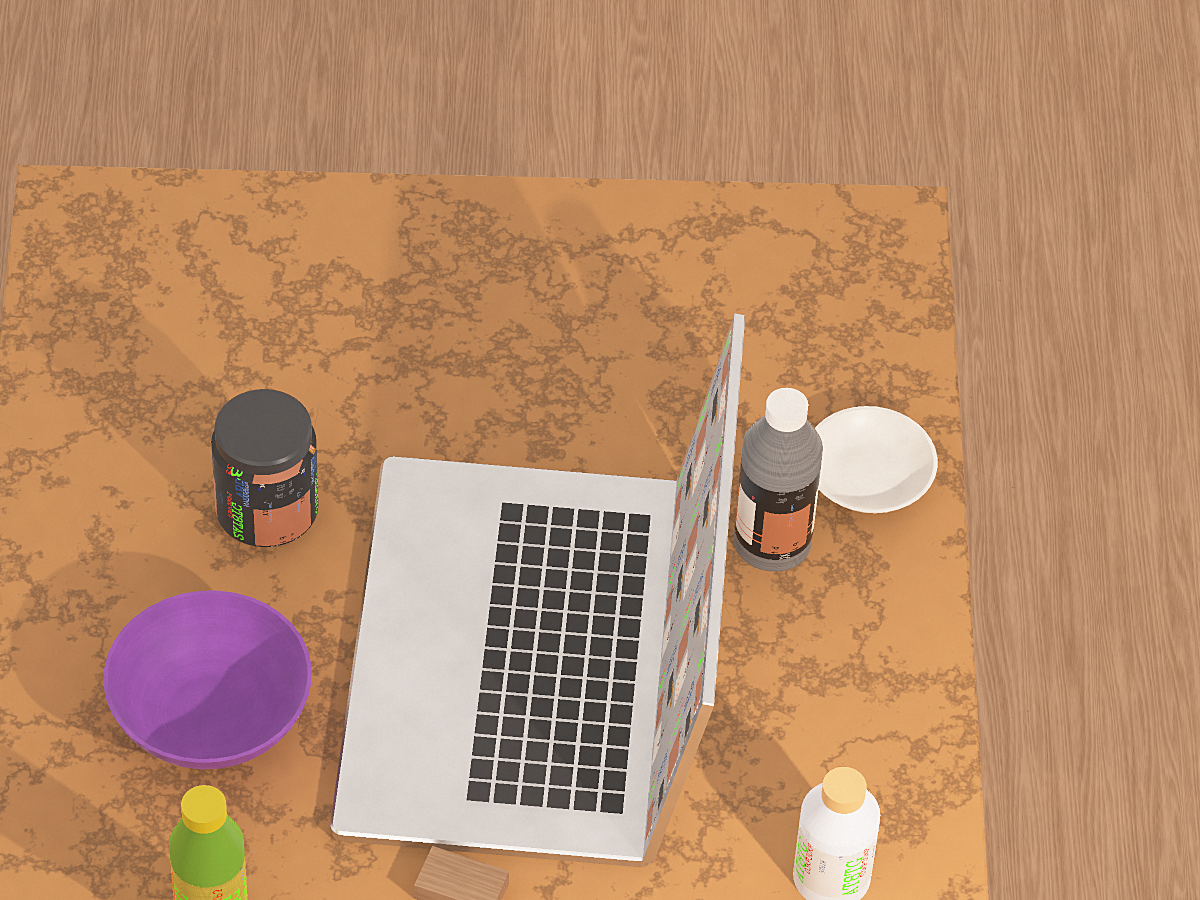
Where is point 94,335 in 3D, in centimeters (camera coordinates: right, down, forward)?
(-38.8, -8.8, 337.5)

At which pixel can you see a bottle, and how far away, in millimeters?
(207,849), 2946 millimeters

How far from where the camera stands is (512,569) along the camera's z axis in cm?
323.9

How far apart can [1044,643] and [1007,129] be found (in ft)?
2.096

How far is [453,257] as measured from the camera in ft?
11.264

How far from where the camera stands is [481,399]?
334.9 centimetres

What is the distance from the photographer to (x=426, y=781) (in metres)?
3.126

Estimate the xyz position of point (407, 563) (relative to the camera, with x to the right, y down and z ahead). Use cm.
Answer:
(-14.2, 8.4, 324.0)

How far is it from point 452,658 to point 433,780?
0.106m

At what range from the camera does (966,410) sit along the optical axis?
14.059 ft

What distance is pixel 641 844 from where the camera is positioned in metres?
3.100

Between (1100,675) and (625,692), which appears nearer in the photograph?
(625,692)

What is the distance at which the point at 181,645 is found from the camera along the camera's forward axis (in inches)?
125.36

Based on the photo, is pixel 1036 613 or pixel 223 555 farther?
pixel 1036 613

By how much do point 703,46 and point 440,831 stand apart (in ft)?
5.348

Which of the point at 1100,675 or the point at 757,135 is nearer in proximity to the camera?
the point at 1100,675

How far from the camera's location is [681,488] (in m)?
3.253

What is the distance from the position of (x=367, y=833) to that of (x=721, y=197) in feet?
2.159
